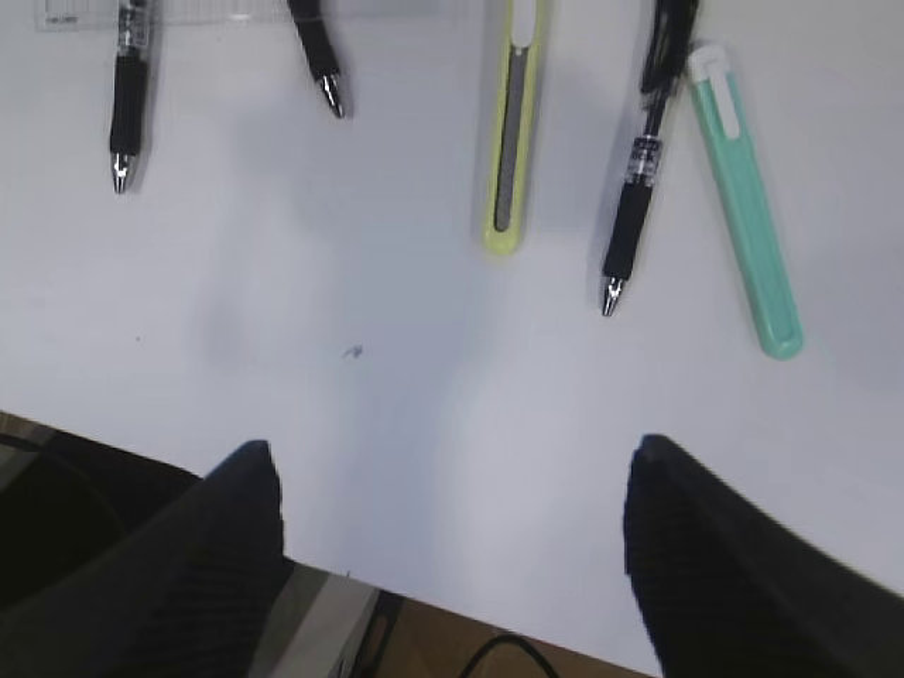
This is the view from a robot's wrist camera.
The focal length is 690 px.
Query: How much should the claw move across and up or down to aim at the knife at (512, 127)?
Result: 2.9 cm to the right and 2.6 cm up.
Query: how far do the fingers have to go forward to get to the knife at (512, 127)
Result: 18.2 cm.
